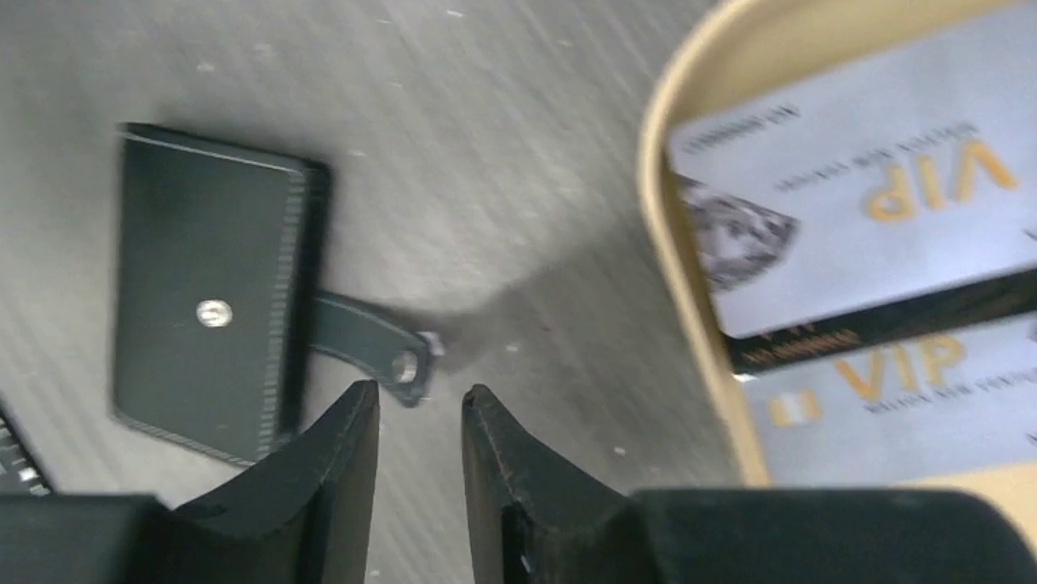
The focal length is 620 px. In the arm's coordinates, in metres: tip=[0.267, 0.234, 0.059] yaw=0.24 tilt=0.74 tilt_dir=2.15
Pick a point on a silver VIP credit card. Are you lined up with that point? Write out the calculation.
Silver VIP credit card: at (863, 178)
Spot straight below the gripper: (464, 350)
Gap right in the image ~ 0.098 m
Gap up in the image ~ 0.051 m
Image right, in the arm's axes = (cos(yaw), sin(yaw)) = (cos(0.24), sin(0.24)) = (0.971, 0.238)
Image up, in the arm's axes = (-sin(yaw), cos(yaw)) = (-0.238, 0.971)
Move = gap right * image right + gap up * image up = 0.098 * (0.971, 0.238) + 0.051 * (-0.238, 0.971) = (0.083, 0.073) m
Target = tip + move = (0.267, 0.234) + (0.083, 0.073) = (0.350, 0.307) m
Distance to move = sqrt(0.083**2 + 0.073**2) = 0.111 m
Lined up (within 0.02 m)? 0.111 >= 0.02, so no
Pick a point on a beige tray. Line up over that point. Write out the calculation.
Beige tray: at (808, 19)
Spot straight below the gripper: (464, 350)
Gap right in the image ~ 0.087 m
Gap up in the image ~ 0.090 m
Image right, in the arm's axes = (cos(yaw), sin(yaw)) = (cos(0.24), sin(0.24)) = (0.971, 0.238)
Image up, in the arm's axes = (-sin(yaw), cos(yaw)) = (-0.238, 0.971)
Move = gap right * image right + gap up * image up = 0.087 * (0.971, 0.238) + 0.090 * (-0.238, 0.971) = (0.063, 0.108) m
Target = tip + move = (0.267, 0.234) + (0.063, 0.108) = (0.330, 0.342) m
Distance to move = sqrt(0.063**2 + 0.108**2) = 0.125 m
Lined up to begin with (within 0.02 m)? 0.125 >= 0.02, so no
